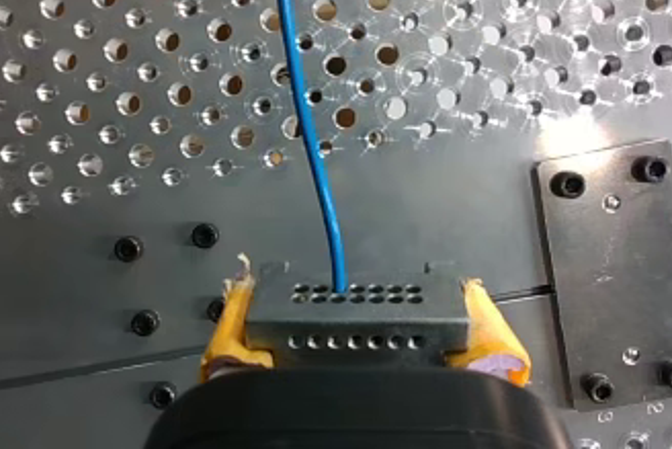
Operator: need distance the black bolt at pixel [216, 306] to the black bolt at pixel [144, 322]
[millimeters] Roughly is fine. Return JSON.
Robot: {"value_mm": 29}
